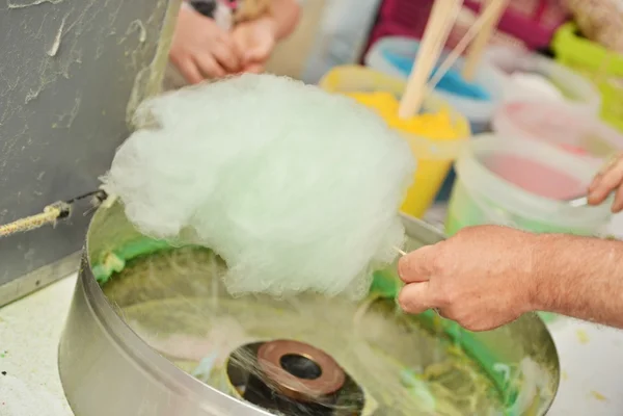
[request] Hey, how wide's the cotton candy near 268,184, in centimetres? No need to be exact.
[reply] Approx. 24 centimetres
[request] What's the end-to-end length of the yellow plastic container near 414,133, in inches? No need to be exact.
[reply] Approx. 6 inches
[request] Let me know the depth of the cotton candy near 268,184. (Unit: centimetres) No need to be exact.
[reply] Approx. 85 centimetres
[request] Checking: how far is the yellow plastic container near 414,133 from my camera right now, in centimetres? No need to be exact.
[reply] Approx. 117 centimetres
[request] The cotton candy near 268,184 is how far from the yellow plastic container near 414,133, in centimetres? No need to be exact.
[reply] Approx. 36 centimetres
